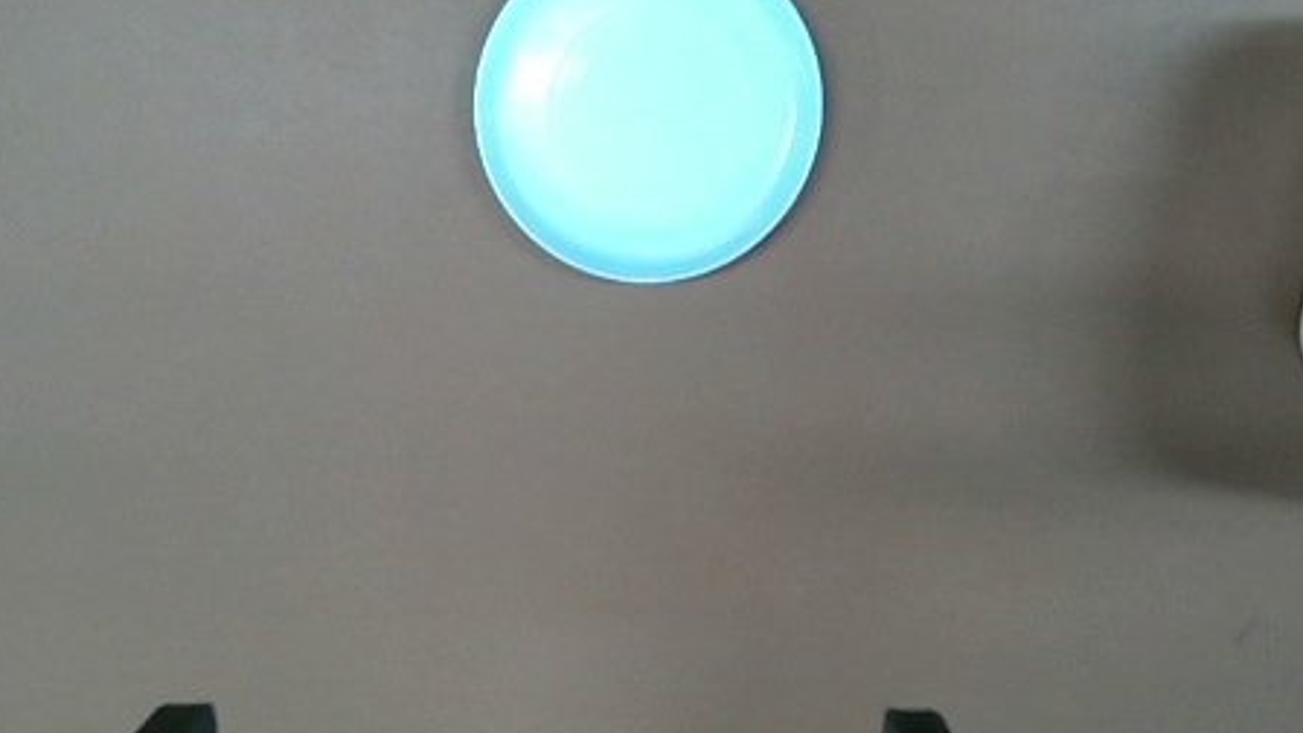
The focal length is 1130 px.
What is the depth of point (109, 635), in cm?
68.9
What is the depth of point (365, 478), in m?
0.66
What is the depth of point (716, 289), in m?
0.63
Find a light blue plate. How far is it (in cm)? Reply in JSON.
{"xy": [647, 79], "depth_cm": 60.9}
